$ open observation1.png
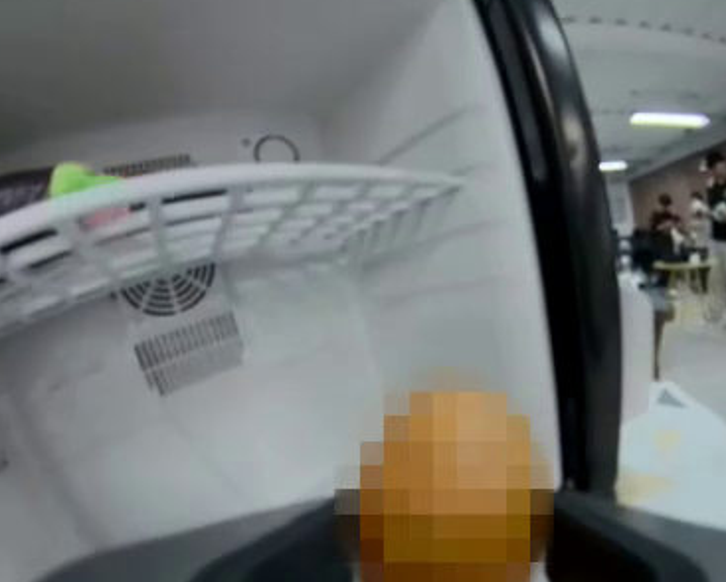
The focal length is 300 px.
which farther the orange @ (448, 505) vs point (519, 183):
Point (519, 183).
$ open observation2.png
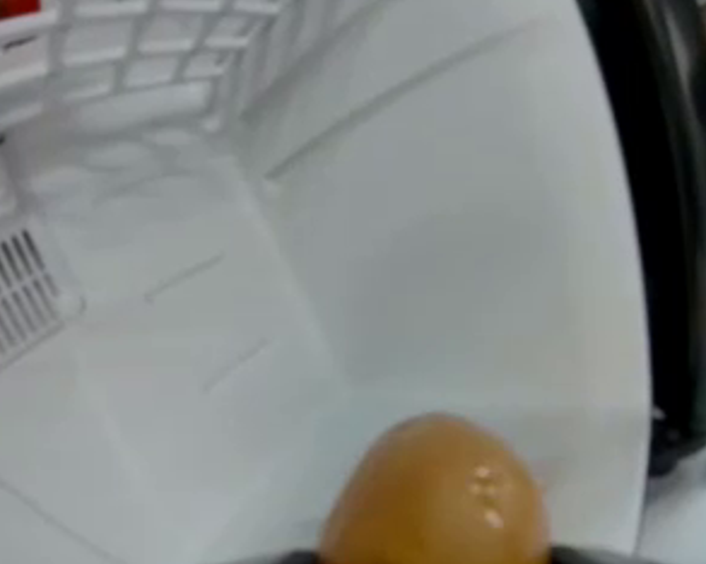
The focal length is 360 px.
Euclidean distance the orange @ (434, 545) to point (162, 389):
6.8 inches.
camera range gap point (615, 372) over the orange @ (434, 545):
3.0 inches.
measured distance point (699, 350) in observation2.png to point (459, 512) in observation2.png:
6.0 inches.
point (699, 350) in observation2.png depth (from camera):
4.8 inches.
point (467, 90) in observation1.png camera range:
7.1 inches.
